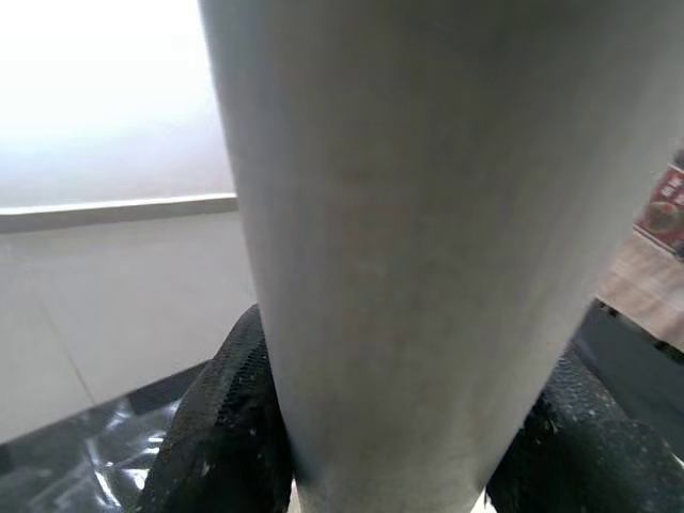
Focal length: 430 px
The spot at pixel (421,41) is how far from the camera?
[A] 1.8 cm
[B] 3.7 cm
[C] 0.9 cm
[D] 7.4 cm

[B] 3.7 cm

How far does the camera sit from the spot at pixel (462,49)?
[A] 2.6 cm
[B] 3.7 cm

[B] 3.7 cm

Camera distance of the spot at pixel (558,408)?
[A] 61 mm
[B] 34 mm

[A] 61 mm

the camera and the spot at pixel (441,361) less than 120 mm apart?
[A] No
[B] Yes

[B] Yes

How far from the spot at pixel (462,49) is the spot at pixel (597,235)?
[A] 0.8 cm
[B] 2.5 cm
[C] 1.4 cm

[B] 2.5 cm

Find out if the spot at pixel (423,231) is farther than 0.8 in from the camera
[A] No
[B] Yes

[B] Yes

